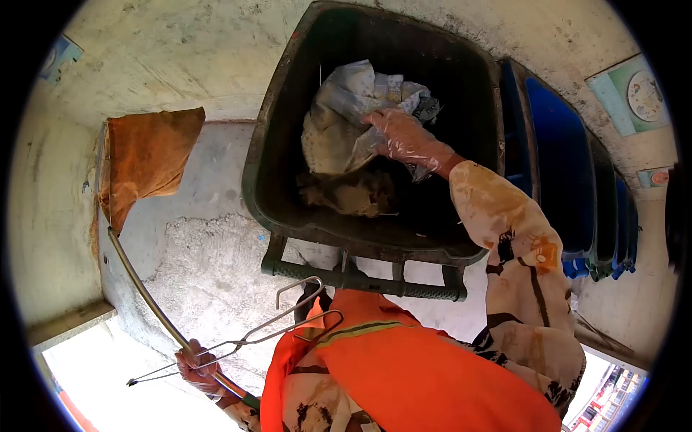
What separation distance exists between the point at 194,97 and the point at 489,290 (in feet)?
4.946

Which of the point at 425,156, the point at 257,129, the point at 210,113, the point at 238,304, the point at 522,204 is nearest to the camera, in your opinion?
the point at 522,204

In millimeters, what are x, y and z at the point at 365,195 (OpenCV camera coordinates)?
(71, -85, 827)

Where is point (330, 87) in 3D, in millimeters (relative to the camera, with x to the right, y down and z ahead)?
(-49, -430, 638)

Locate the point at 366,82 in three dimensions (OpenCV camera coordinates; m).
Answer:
(0.064, -0.426, 0.599)

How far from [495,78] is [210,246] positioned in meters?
1.760

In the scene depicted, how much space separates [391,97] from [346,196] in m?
0.388

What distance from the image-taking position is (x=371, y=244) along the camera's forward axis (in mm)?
396

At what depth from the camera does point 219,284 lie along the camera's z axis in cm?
134.3

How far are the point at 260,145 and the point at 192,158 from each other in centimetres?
136.2

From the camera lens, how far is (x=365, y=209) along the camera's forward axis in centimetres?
80.0

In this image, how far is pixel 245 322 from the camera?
134.9 centimetres

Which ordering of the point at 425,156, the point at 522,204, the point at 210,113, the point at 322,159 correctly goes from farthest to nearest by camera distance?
1. the point at 210,113
2. the point at 322,159
3. the point at 425,156
4. the point at 522,204

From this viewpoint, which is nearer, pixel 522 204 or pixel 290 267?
pixel 522 204

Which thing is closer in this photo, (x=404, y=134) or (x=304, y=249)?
(x=404, y=134)

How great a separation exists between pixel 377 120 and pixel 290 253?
1189 millimetres

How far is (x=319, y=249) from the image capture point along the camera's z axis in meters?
1.422

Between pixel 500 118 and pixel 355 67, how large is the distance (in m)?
0.460

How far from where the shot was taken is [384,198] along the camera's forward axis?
941mm

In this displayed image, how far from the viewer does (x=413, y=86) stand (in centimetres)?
64.6

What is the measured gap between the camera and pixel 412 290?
0.375 meters

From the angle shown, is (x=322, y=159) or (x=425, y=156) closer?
(x=425, y=156)

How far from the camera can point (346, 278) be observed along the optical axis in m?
0.366
